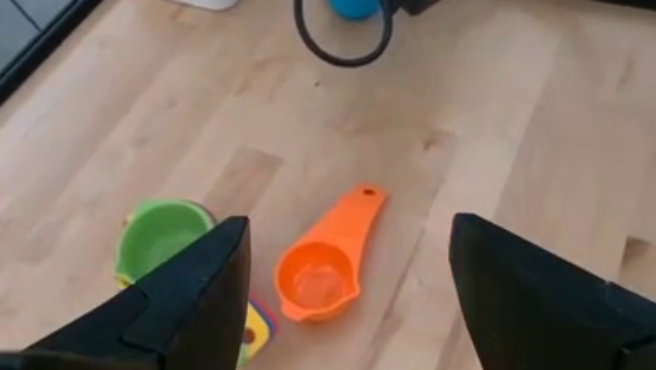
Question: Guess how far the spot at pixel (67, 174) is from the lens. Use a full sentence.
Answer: Seen from the camera, the spot at pixel (67, 174) lies at a depth of 52.7 cm.

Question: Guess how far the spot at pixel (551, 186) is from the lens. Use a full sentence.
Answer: Seen from the camera, the spot at pixel (551, 186) lies at a depth of 44.4 cm.

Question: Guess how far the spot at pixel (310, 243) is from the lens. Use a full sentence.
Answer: Seen from the camera, the spot at pixel (310, 243) lies at a depth of 42.0 cm.

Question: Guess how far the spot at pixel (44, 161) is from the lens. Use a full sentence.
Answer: Seen from the camera, the spot at pixel (44, 161) lies at a depth of 54.1 cm.

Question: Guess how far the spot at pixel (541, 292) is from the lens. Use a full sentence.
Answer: Seen from the camera, the spot at pixel (541, 292) lies at a depth of 7.5 cm.

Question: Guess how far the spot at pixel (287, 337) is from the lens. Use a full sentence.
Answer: Seen from the camera, the spot at pixel (287, 337) lies at a depth of 41.2 cm.

